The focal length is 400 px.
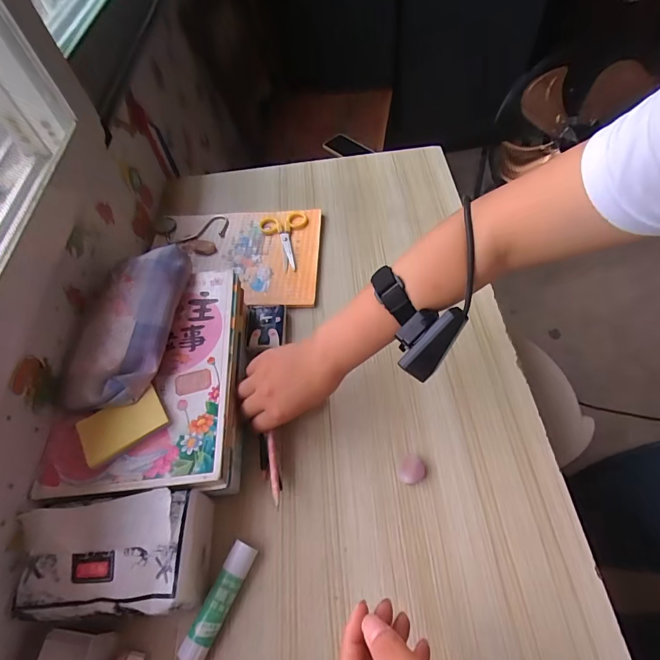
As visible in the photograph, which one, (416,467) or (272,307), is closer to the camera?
(416,467)

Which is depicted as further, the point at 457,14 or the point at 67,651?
the point at 457,14

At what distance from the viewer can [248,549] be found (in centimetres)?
37.5

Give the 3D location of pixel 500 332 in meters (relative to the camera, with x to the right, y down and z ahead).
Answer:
(0.213, 0.003, 0.497)

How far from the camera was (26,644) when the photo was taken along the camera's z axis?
0.338 meters

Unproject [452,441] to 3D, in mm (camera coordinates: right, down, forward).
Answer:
(135, 123, 440)

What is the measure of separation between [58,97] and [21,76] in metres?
0.034

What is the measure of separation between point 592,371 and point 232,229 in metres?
1.246

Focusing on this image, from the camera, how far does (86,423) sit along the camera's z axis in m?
0.382

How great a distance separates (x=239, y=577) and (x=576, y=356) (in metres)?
1.310

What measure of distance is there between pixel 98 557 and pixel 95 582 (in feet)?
0.061

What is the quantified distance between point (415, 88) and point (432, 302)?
1.186 m

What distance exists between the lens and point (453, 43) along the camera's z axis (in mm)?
1161

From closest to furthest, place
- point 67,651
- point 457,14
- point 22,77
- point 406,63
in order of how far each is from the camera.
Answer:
point 67,651 → point 22,77 → point 457,14 → point 406,63

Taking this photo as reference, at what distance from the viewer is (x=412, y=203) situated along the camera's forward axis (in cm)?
65.7

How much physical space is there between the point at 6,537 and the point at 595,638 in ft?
1.677

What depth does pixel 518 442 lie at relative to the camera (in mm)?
437

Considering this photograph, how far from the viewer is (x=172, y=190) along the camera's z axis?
2.397 ft

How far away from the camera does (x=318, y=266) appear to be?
1.909 feet

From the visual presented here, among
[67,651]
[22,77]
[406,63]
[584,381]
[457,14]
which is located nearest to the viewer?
[67,651]

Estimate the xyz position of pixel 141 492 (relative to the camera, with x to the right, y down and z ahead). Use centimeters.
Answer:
(-17.0, 14.7, 35.9)

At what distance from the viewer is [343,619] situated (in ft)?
1.153

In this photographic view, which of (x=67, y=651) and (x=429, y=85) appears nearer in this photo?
(x=67, y=651)
